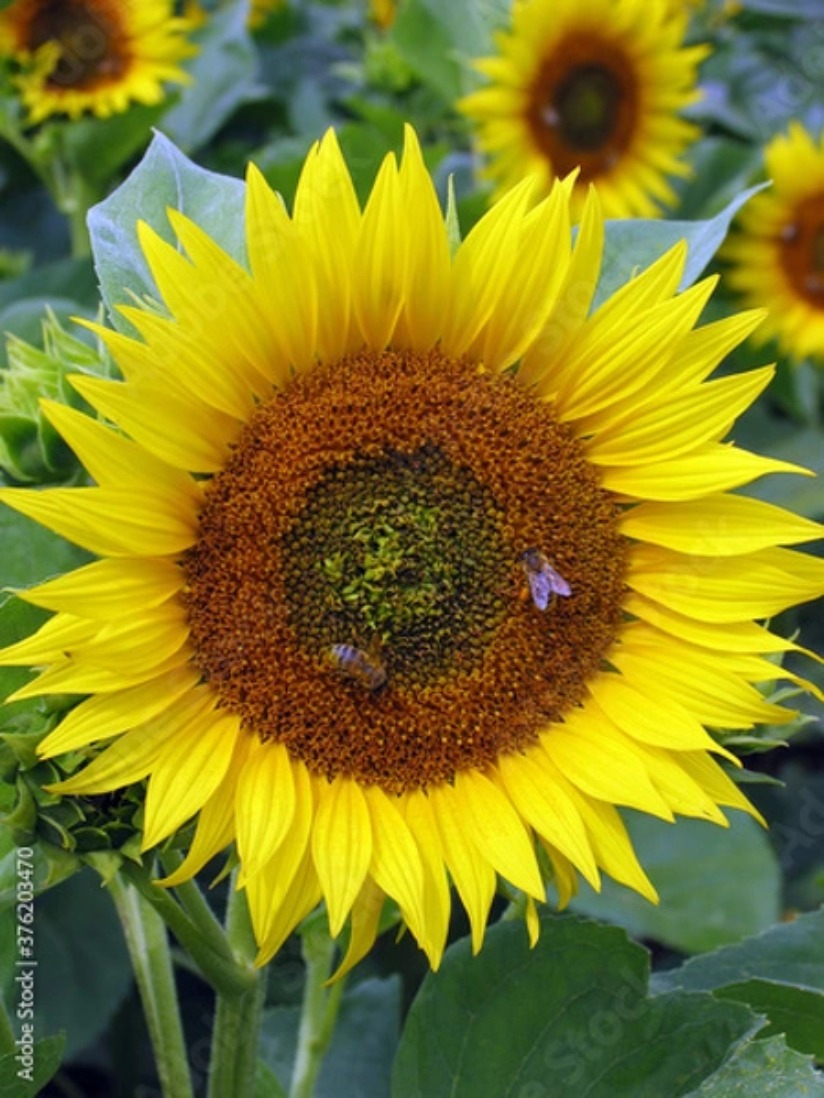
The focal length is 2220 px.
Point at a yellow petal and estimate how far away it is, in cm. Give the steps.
Position in the image: (398, 862)
Opposite edges: (374, 785), (425, 950)
Apparent size = √((425 − 374)² + (950 − 785)²) = 173 px
True size ≈ 3.4 cm
Distance from the camera = focal length × true size / apparent size = 2220 × 3.4 / 173 = 43.6 cm
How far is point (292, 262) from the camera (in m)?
0.439
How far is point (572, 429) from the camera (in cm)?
47.3
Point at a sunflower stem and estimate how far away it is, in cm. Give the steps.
Position in the image: (195, 937)
Opposite edges: (127, 864), (244, 992)
Apparent size = √((244 − 127)² + (992 − 864)²) = 173 px
True size ≈ 3.6 cm
Distance from the camera = focal length × true size / apparent size = 2220 × 3.6 / 173 = 46.2 cm
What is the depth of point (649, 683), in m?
0.458
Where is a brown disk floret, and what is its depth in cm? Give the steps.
Position in the image: (401, 568)
Opposite edges: (266, 736), (537, 403)
Apparent size = √((537 − 266)² + (736 − 403)²) = 429 px
True size ≈ 9.0 cm
Distance from the camera = focal length × true size / apparent size = 2220 × 9.0 / 429 = 46.6 cm
